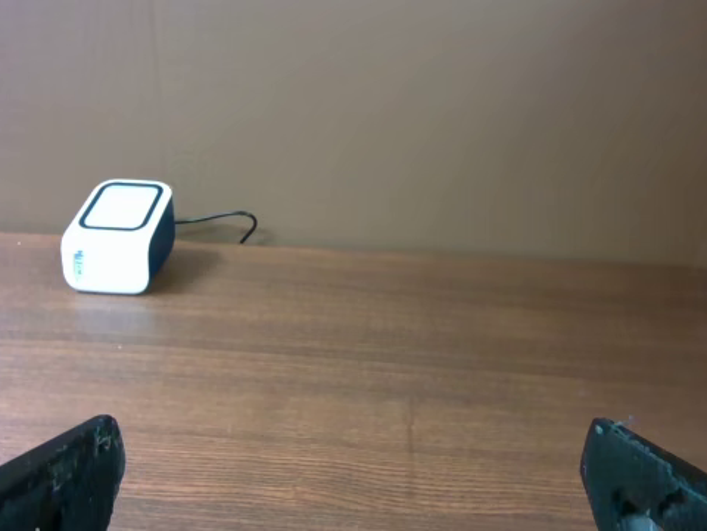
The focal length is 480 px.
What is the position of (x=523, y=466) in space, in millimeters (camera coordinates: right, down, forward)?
(116, 137, 324)

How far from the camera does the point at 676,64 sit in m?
0.543

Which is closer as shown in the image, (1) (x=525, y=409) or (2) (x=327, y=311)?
(1) (x=525, y=409)

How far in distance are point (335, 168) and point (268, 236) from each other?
12.8cm

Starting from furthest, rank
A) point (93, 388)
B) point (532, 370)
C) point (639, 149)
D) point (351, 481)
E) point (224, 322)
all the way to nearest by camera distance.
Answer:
point (639, 149) > point (224, 322) > point (532, 370) > point (93, 388) > point (351, 481)

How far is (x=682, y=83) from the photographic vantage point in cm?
55.1

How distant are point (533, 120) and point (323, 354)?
38.0cm

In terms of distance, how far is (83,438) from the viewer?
0.269 ft

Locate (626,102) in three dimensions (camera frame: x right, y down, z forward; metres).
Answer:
(0.324, -0.193, 0.560)

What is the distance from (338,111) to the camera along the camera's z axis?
0.567 metres

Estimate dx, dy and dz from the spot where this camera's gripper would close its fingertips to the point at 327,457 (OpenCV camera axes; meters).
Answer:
(-0.017, 0.095, 0.227)

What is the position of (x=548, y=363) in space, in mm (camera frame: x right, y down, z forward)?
(177, 89, 432)

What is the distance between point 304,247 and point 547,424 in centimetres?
37.2

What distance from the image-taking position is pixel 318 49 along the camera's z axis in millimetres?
538

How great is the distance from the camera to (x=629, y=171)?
59.6cm

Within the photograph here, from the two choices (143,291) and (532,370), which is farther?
(143,291)

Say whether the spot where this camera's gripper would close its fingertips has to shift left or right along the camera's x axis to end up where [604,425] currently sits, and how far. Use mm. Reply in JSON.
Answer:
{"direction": "right", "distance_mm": 47}

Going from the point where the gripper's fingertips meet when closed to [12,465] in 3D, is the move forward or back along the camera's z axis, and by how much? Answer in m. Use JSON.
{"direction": "back", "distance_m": 0.024}

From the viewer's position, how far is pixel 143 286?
49.1cm

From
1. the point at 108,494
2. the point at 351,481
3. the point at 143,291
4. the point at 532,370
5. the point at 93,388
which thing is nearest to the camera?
the point at 108,494

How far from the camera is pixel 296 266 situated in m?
0.579

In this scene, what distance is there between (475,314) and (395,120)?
248 mm

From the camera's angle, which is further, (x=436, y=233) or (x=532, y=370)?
(x=436, y=233)

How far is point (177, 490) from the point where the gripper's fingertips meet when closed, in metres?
0.246

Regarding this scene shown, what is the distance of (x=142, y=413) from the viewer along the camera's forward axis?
0.348 m

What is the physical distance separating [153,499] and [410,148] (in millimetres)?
454

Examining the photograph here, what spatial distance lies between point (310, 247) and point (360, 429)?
33.5cm
